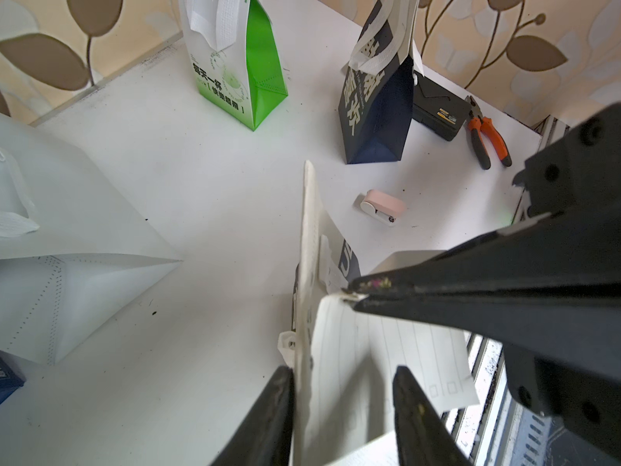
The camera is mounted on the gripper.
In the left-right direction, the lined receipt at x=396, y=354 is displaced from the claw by 0.025 m right.
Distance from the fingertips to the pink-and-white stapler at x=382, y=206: 0.309 m.
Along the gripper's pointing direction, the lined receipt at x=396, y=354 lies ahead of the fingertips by 0.023 m.
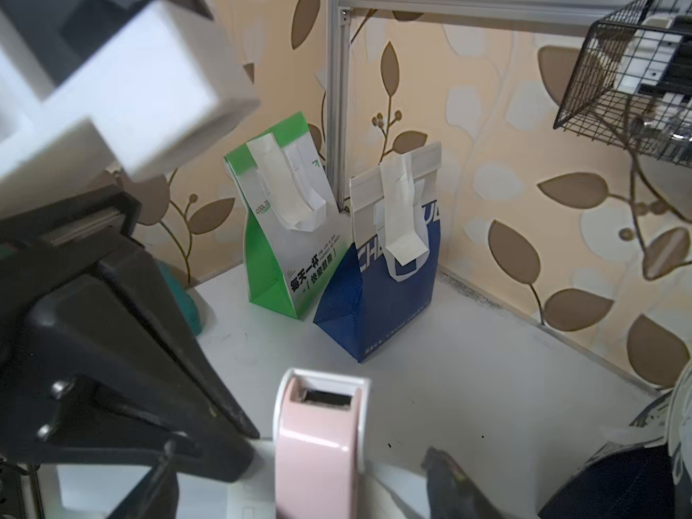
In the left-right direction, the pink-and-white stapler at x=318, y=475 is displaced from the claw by 0.005 m right.
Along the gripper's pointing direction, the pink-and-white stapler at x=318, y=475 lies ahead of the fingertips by 0.005 m.
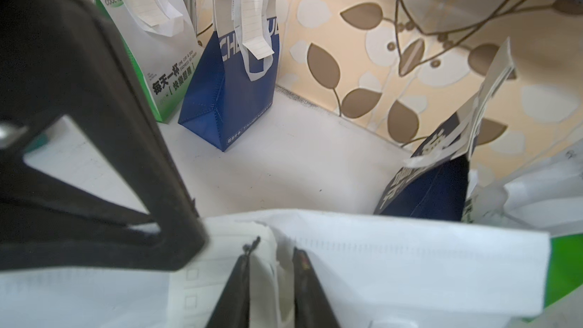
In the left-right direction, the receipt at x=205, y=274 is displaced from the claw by 0.026 m left.
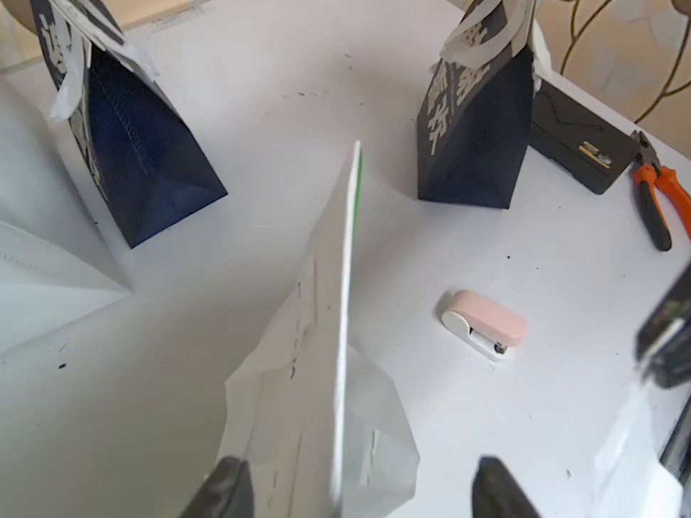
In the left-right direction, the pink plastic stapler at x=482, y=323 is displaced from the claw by 0.100 m right.
